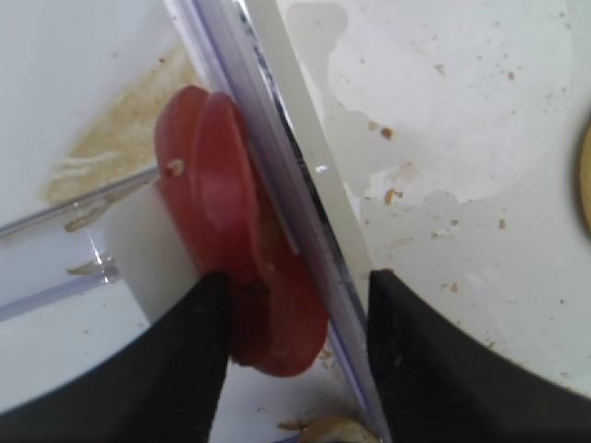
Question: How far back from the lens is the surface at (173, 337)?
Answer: approx. 8.4 centimetres

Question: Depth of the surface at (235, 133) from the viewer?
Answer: approx. 11.2 centimetres

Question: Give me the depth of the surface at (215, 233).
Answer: approx. 11.4 centimetres

